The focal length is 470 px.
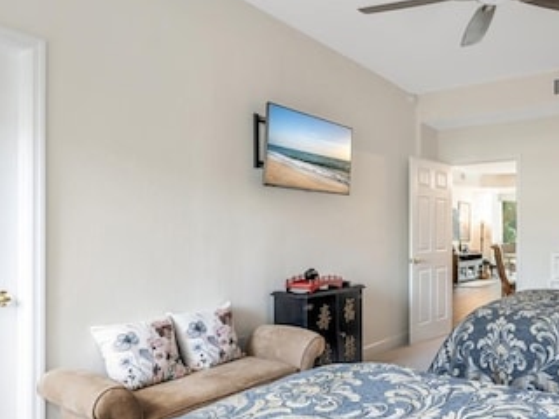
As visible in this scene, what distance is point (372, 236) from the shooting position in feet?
15.2

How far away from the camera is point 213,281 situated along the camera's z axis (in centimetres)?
330

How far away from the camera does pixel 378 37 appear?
3921 millimetres

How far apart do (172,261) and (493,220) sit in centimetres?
1041

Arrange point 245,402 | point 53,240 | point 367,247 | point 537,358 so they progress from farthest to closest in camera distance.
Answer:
point 367,247 → point 53,240 → point 537,358 → point 245,402

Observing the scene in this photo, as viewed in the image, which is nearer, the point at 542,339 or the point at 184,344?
the point at 542,339

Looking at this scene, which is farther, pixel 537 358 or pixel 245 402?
pixel 537 358

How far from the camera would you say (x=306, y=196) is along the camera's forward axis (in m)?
3.95

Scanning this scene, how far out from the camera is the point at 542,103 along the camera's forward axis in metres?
4.30

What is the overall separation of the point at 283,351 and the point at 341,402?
6.05 feet

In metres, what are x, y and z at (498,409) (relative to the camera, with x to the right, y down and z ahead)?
(0.55, 0.51, 1.07)

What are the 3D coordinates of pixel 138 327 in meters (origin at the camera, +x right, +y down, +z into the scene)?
(-0.73, 0.65, 2.75)

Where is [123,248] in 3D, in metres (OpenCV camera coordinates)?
(-0.83, 0.23, 2.88)

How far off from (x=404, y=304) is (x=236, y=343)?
245cm

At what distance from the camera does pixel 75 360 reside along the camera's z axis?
267cm

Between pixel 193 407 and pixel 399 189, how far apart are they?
3.33 m

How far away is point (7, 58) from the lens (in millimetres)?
2634

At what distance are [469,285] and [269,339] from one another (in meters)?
7.58

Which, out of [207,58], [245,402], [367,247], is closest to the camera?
[245,402]

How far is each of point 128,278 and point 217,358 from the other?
2.27 feet

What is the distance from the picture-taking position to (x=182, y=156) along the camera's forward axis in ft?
10.4

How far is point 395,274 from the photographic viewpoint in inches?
193

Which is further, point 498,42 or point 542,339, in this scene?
point 498,42
